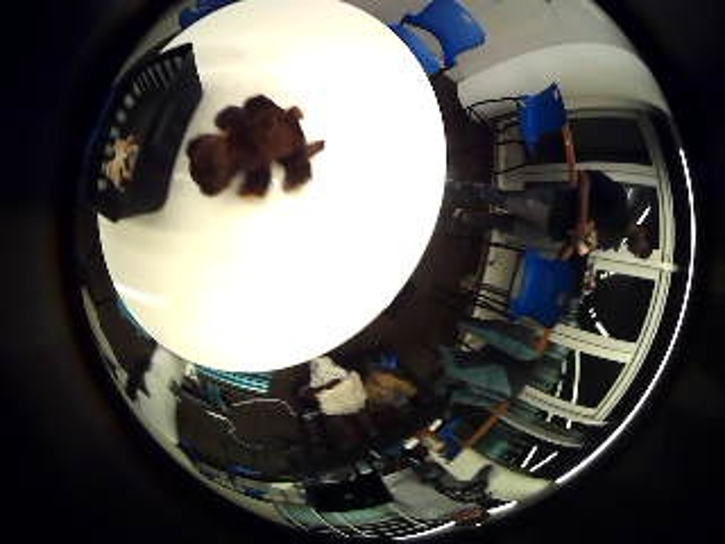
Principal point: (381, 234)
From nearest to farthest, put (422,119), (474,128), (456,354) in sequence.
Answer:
1. (422,119)
2. (456,354)
3. (474,128)

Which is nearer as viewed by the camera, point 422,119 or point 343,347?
point 422,119

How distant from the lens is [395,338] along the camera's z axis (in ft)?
4.559

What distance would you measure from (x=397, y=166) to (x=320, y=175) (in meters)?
0.180

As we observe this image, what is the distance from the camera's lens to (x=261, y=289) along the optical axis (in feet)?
0.879

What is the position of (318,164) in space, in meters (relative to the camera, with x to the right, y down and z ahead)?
(-0.126, -0.126, 0.302)

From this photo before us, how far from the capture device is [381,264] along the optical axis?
0.390 meters

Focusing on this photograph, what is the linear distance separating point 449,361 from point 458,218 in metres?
1.288

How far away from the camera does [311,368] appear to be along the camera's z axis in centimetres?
90.9

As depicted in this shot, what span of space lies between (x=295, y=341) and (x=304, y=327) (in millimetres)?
42

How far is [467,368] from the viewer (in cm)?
85.1

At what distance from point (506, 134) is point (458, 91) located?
1179 mm

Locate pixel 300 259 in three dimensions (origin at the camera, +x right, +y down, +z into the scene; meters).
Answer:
(-0.160, 0.055, 0.302)

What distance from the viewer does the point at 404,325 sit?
4.693ft

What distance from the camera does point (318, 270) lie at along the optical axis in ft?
1.054

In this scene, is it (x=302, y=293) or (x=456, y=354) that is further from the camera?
(x=456, y=354)

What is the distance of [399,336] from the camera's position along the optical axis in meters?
1.412

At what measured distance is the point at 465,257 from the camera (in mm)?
1843

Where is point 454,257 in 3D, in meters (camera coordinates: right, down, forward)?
(0.744, 0.286, 1.727)

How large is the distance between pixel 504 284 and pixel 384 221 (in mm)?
2460

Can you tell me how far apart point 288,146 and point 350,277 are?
0.275 metres

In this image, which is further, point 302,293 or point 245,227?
point 302,293

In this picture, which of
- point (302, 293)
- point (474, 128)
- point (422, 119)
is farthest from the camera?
point (474, 128)
